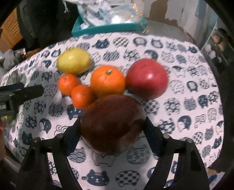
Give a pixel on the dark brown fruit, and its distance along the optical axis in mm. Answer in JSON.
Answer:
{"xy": [112, 124], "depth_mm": 78}

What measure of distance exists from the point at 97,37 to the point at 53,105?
8.41 inches

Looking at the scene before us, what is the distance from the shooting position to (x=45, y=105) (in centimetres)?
16.9

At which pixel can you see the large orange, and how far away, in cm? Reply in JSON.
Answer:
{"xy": [107, 81], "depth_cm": 13.4}

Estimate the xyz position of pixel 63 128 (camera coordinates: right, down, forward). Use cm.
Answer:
(-10.1, 6.8, 15.5)

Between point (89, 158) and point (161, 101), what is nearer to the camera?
point (89, 158)

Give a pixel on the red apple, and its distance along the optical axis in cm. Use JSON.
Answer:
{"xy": [147, 77], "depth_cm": 12.0}

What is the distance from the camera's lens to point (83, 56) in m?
0.160

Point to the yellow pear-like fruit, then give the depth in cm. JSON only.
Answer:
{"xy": [73, 61], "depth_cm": 15.3}

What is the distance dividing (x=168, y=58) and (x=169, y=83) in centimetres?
7.8

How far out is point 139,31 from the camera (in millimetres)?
329

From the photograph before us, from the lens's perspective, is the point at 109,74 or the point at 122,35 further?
the point at 122,35

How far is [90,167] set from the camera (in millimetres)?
116

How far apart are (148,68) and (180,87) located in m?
0.120

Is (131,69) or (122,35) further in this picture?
(122,35)

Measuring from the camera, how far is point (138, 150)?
5.08 inches

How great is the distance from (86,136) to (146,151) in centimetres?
11.1

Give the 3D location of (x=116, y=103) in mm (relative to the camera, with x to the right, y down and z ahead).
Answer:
(4, 8, 88)

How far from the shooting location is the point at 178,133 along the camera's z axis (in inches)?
5.25

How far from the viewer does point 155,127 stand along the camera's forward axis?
85 millimetres

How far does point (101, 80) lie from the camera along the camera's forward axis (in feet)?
0.444
